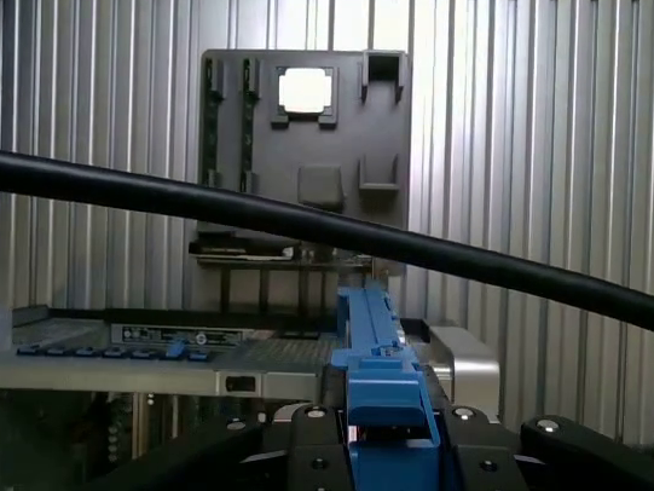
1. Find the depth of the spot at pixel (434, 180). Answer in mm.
469 mm.
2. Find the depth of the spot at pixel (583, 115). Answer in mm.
463 mm.
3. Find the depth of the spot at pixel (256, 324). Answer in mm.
461 mm.
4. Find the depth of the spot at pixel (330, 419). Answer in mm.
107 mm.
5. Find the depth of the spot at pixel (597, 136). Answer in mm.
462 mm.
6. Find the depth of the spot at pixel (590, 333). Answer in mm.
461 mm.
